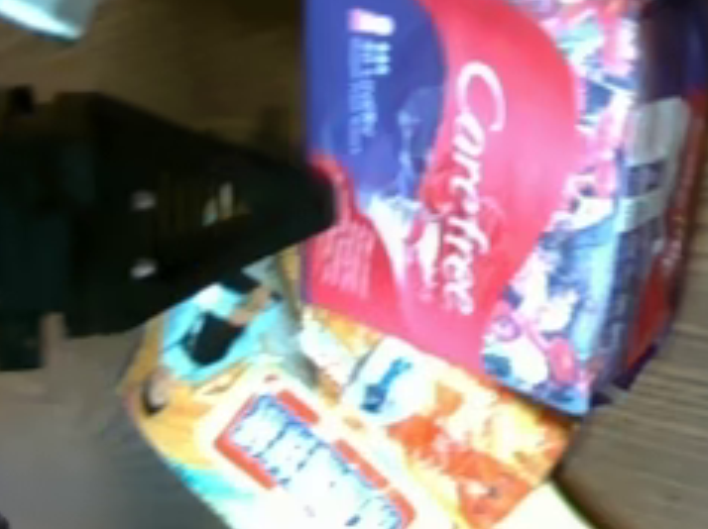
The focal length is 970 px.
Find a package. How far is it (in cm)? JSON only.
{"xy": [513, 60], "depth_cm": 25.6}
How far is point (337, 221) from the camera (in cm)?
31.6
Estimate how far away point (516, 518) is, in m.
0.360
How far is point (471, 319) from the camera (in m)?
0.292
